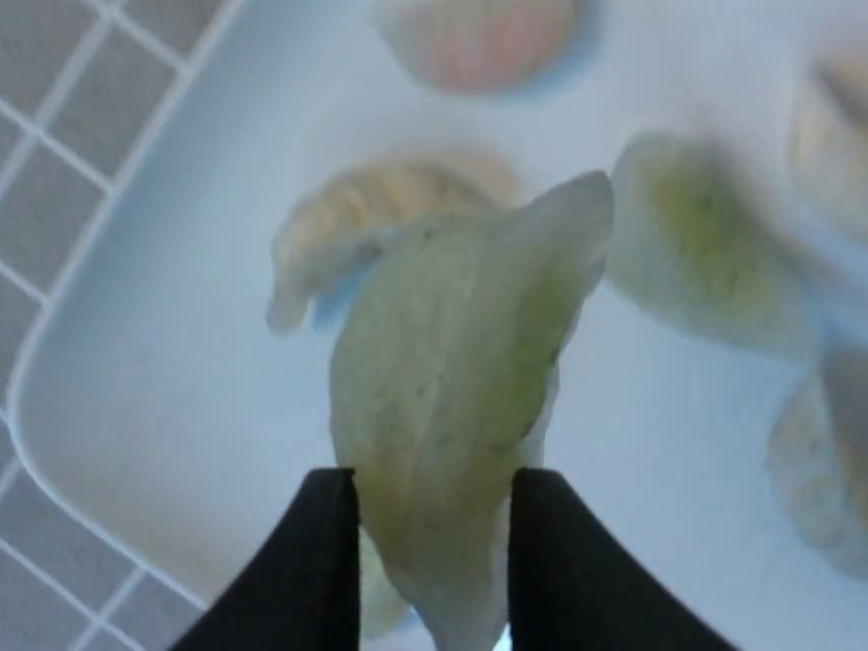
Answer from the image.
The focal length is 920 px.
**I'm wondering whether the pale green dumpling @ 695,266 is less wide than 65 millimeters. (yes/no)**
Yes

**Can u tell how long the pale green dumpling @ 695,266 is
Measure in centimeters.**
5.2 centimeters

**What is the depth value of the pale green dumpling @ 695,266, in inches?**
7.9 inches

